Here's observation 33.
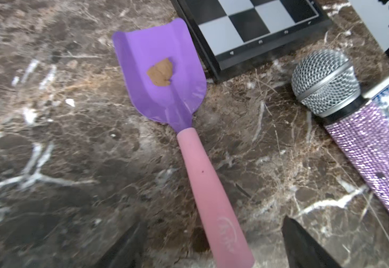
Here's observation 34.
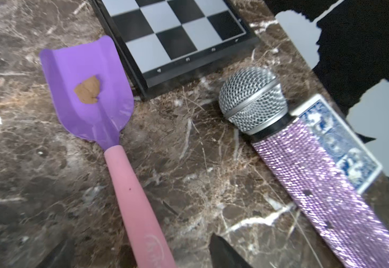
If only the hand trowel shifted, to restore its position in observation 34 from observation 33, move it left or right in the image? left
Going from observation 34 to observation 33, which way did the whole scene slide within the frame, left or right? right
